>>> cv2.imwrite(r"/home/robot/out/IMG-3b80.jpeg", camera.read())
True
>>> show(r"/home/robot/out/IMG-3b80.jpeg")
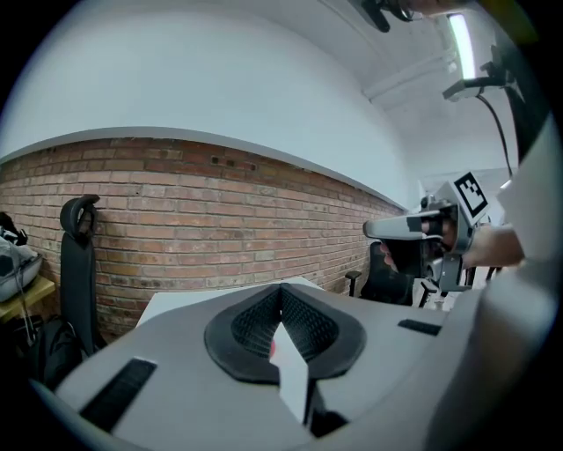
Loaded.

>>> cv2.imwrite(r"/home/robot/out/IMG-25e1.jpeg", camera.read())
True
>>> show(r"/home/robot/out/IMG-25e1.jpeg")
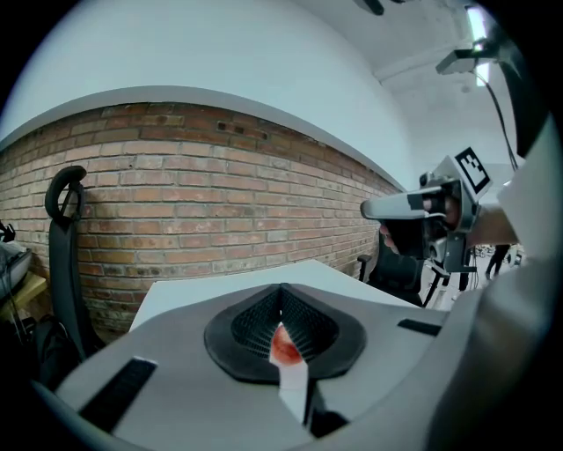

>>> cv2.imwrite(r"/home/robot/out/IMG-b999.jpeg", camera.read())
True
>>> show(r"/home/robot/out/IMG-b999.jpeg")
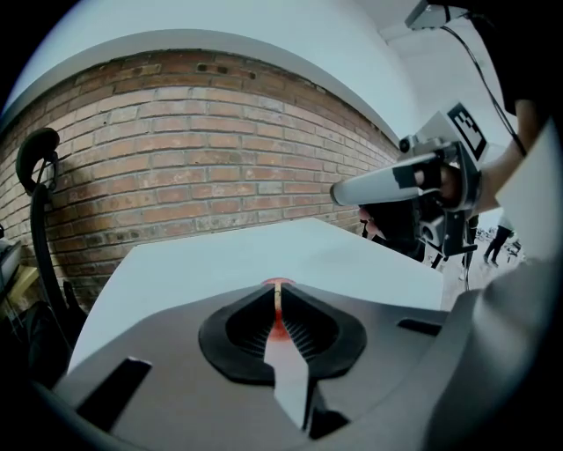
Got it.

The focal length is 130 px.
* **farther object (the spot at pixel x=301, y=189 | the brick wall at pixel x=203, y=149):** The spot at pixel x=301, y=189.
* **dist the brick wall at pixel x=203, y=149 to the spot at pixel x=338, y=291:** 0.538 meters.
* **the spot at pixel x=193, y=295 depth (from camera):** 0.206 meters.
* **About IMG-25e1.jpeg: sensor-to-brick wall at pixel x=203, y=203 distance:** 0.443 meters.
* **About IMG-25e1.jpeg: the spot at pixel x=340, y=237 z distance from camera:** 0.880 meters.
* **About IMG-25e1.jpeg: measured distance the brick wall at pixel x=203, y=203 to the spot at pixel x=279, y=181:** 0.333 meters.
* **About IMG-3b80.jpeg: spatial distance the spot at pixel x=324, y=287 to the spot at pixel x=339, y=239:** 0.398 meters.
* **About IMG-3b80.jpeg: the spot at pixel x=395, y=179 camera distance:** 1.472 meters.
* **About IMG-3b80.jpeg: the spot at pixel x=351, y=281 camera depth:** 0.948 meters.
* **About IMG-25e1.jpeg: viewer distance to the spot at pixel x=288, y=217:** 0.641 meters.
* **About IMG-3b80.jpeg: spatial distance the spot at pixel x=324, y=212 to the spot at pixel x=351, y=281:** 0.606 meters.
